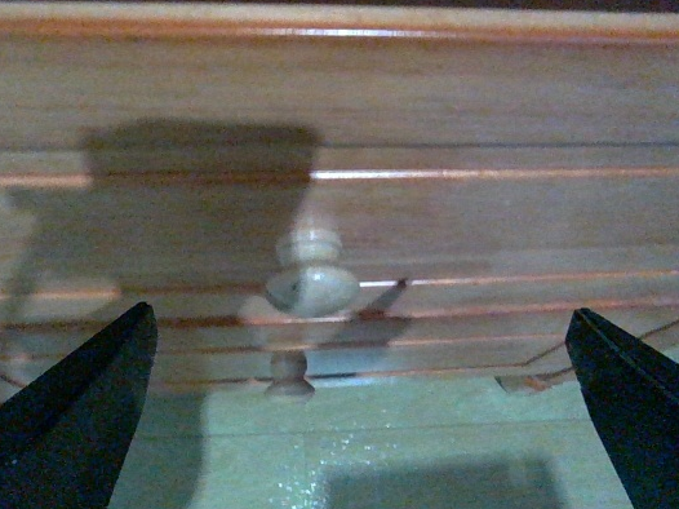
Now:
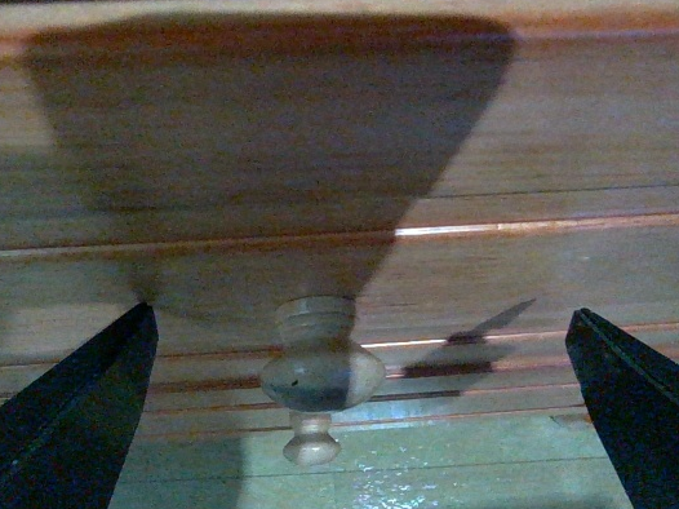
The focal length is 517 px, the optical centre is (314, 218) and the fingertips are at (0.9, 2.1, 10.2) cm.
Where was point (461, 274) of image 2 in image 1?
[418, 213]
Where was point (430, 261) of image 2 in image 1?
[393, 199]
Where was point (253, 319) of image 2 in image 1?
[251, 249]
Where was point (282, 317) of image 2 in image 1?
[278, 246]
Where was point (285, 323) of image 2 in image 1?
[281, 250]
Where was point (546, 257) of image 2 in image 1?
[480, 201]
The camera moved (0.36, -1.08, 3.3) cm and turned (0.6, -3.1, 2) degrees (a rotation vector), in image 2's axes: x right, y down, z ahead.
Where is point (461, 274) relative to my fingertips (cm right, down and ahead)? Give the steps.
In image 1: (418, 213)
Lens distortion: small
With the camera's turn undone = (418, 213) rotated by (-0.6, 3.1, -2) degrees = (447, 214)
Disparity in y = 214 - 274 = -60 px
Pixels from centre = 214 - 218 = -4 px
Depth = (focal length * move down - pixels from centre * move ahead) / disparity = (517 * (-1.08) - (-4) * 3.3) / (-60) = (-558.36 - (-13.2)) / (-60) = -545.16 / (-60) = 9.1 cm
Right of the camera = (x - centre x) * depth / focal length = (461 - 314) * 9.1 / 517 = 2.6 cm
Down from the camera = (y - centre y) * depth / focal length = (274 - 218) * 9.1 / 517 = 1.0 cm
From the fingertips = (right, down, depth) - fingertips = (2.6, 1.0, 9.1) - (0.9, 2.1, 10.2) = (1.7, -1.1, -1.1) cm
Between the fingers? maybe
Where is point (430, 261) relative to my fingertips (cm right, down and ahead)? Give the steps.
In image 1: (393, 199)
Lens distortion: small
With the camera's turn undone = (393, 199) rotated by (-0.6, 3.1, -2) degrees = (421, 201)
Disparity in y = 201 - 261 = -60 px
Pixels from centre = 201 - 218 = -17 px
Depth = (focal length * move down - pixels from centre * move ahead) / disparity = (517 * (-1.08) - (-17) * 3.3) / (-60) = (-558.36 - (-56.1)) / (-60) = -502.26 / (-60) = 8.4 cm
Right of the camera = (x - centre x) * depth / focal length = (430 - 314) * 8.4 / 517 = 1.9 cm
Down from the camera = (y - centre y) * depth / focal length = (261 - 218) * 8.4 / 517 = 0.7 cm
From the fingertips = (right, down, depth) - fingertips = (1.9, 0.7, 8.4) - (0.9, 2.1, 10.2) = (1.0, -1.4, -1.8) cm
Between the fingers? no
